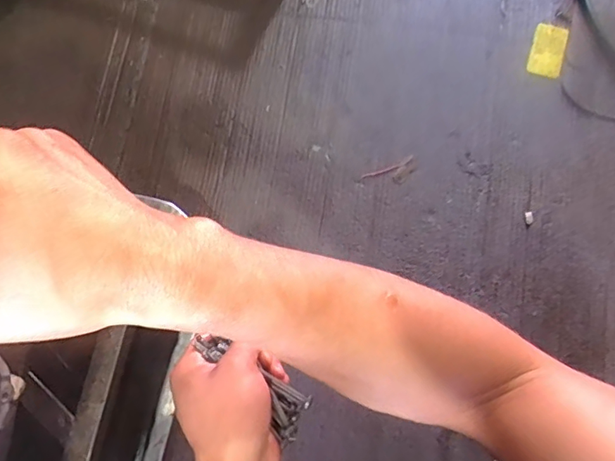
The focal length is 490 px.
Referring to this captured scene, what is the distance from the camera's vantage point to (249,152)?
29.70 inches

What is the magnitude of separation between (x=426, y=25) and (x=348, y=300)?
67.4 cm

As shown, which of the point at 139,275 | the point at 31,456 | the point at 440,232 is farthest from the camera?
the point at 440,232

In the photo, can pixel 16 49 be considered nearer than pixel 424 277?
No

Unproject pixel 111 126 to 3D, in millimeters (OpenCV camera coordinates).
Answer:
(-304, -162, 766)

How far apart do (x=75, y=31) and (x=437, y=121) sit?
2.000 ft

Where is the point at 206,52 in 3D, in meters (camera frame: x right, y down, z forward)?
(-0.163, -0.288, 0.798)

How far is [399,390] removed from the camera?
305 millimetres

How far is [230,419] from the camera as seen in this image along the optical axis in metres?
0.323

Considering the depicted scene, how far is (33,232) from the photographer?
18.8 cm

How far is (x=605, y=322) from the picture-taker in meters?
0.696

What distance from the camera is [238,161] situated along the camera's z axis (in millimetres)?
753

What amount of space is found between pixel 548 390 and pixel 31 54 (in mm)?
875

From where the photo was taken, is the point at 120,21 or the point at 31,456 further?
the point at 120,21

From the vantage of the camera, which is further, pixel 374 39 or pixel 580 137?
pixel 374 39

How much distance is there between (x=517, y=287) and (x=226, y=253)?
0.578 meters

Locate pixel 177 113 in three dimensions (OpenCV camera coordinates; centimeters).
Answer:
(-20.5, -18.4, 77.8)

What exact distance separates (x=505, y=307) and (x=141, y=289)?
2.029ft

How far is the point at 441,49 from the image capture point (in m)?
0.788

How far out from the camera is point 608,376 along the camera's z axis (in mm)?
702

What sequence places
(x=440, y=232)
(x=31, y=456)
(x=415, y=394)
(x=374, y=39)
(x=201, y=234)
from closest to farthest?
(x=201, y=234), (x=415, y=394), (x=31, y=456), (x=440, y=232), (x=374, y=39)

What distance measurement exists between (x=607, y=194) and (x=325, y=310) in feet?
2.075

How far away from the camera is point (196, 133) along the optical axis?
768 millimetres
